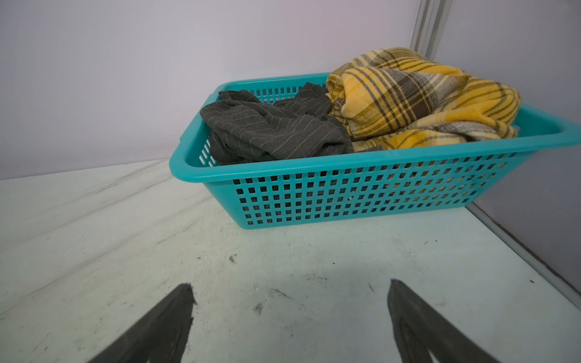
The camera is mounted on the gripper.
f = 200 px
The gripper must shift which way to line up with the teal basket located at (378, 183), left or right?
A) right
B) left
A)
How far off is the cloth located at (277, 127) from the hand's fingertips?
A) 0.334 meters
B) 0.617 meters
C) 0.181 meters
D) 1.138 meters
C)
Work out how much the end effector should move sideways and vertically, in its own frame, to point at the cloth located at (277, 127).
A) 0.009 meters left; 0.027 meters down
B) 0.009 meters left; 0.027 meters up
B)
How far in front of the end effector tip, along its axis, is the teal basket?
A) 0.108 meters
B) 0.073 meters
A)
